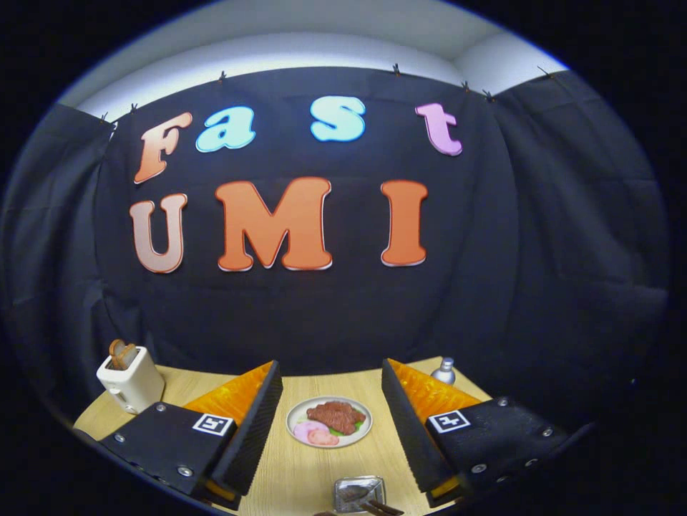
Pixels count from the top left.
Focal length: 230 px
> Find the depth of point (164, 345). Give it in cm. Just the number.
74.7
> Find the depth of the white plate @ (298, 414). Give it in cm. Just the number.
45.9
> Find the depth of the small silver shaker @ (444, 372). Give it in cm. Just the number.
43.1
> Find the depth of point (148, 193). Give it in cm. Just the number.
61.3
